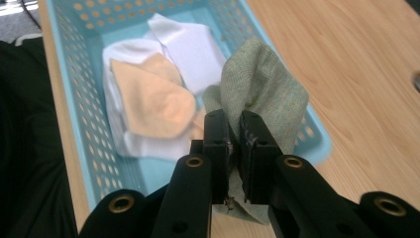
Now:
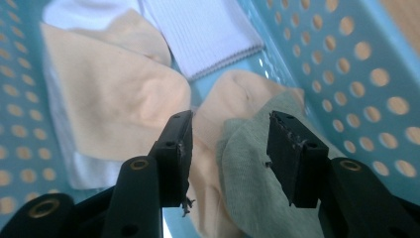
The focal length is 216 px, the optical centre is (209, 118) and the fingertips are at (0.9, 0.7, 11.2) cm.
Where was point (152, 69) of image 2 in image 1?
[172, 88]
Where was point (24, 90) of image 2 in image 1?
[95, 97]
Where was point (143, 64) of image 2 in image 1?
[168, 85]
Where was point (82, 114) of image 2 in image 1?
[133, 110]
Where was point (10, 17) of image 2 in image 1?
[84, 53]
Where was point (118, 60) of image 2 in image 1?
[153, 82]
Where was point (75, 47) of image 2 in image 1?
[130, 72]
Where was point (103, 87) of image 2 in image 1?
[144, 96]
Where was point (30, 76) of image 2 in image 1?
[95, 89]
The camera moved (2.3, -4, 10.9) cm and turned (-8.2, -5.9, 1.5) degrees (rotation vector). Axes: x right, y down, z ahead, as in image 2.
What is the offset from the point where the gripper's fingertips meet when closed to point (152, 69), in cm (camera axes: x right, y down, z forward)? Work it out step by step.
In image 1: (172, 88)
Lens distortion: small
With the camera's turn undone = (172, 88) rotated by (8.2, 5.9, -1.5) degrees = (193, 57)
Disparity in x = 193 - 152 = 41 px
Pixels from centre = 193 - 209 = -16 px
Depth = (focal length * move right - pixels from centre * move ahead) / disparity = (216 * 2.3 - (-16) * 10.9) / 41 = (496.8 - (-174.4)) / 41 = 671.2 / 41 = 16.4 cm
Right of the camera = (x - centre x) * depth / focal length = (152 - 209) * 16.4 / 216 = -4.3 cm
Down from the camera = (y - centre y) * depth / focal length = (69 - 118) * 16.4 / 216 = -3.7 cm
Offset = (right, down, depth) - fingertips = (-4.3, -3.7, 16.4) - (0.9, 0.7, 11.2) = (-5.2, -4.4, 5.2) cm
Would closing now pinch that exact spot? no
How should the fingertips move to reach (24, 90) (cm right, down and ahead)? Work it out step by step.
In image 1: (95, 97)
Lens distortion: small
With the camera's turn undone = (95, 97) rotated by (8.2, 5.9, -1.5) degrees = (119, 70)
Disparity in x = 119 - 24 = 95 px
Pixels from centre = 119 - 209 = -90 px
Depth = (focal length * move right - pixels from centre * move ahead) / disparity = (216 * 2.3 - (-90) * 10.9) / 95 = (496.8 - (-981)) / 95 = 1477.8 / 95 = 15.6 cm
Right of the camera = (x - centre x) * depth / focal length = (24 - 209) * 15.6 / 216 = -13.4 cm
Down from the camera = (y - centre y) * depth / focal length = (90 - 118) * 15.6 / 216 = -2.0 cm
Offset = (right, down, depth) - fingertips = (-13.4, -2.0, 15.6) - (0.9, 0.7, 11.2) = (-14.3, -2.7, 4.4) cm
Would closing now pinch that exact spot? no
